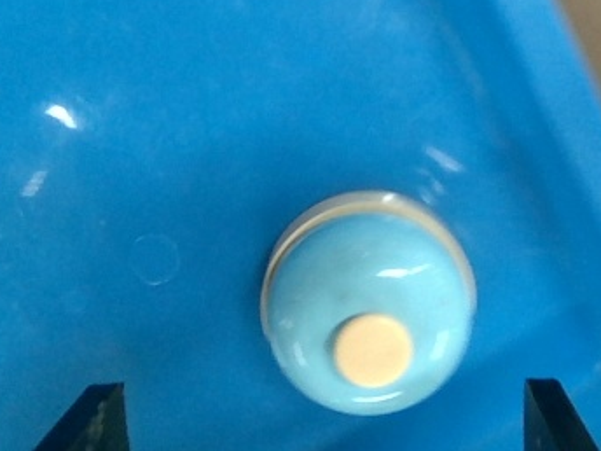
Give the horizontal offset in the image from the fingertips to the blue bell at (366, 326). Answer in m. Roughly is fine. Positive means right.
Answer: 0.01
